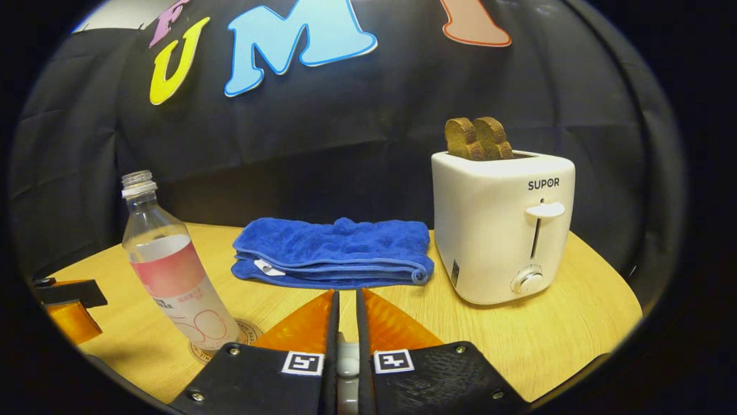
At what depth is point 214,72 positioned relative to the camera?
35.6 centimetres

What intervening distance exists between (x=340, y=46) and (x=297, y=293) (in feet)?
1.514

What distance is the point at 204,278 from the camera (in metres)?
0.137

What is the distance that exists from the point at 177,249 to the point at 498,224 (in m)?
0.245

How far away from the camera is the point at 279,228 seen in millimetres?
402

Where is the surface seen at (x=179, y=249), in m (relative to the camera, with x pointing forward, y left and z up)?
(0.116, 0.132, -0.037)

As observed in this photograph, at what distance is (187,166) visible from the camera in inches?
17.98

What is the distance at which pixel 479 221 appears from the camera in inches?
6.83

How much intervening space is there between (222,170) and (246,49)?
0.337 m

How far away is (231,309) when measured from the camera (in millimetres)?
222

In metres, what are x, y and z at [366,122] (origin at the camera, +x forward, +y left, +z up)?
(0.366, 0.001, 0.166)

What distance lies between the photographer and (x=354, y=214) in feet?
1.429

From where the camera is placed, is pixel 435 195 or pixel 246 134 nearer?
pixel 435 195

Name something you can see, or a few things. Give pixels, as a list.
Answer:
- teapot lid (347, 367)

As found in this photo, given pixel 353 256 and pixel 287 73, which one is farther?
pixel 287 73

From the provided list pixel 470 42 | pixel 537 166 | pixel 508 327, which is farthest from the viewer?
pixel 470 42

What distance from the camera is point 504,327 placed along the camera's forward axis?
163mm

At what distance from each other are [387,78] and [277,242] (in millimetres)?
373
